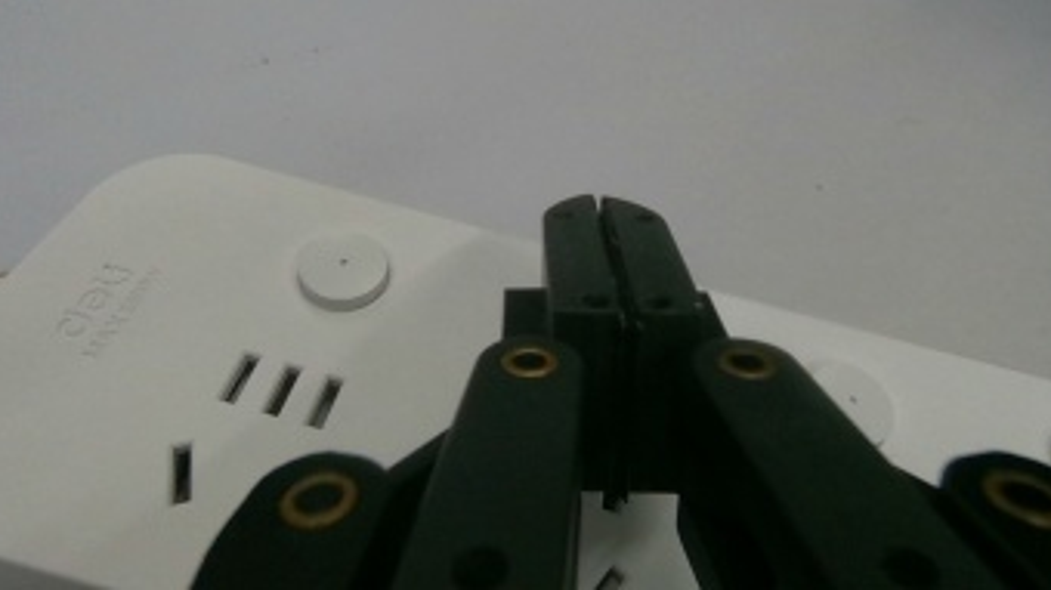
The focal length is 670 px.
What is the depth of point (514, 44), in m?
0.21
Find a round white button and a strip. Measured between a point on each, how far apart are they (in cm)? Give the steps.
Round white button: at (344, 270), depth ≈ 10.7 cm
Strip: at (122, 325), depth ≈ 9.6 cm
Offset across the image ≈ 3.0 cm
Depth offset = 10.7 - 9.6 = 1.1 cm
Distance = √(offset across the image² + depth offset²) = √(3.0² + 1.1²) = 3.2 cm
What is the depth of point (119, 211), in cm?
10.9
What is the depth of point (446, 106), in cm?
18.3
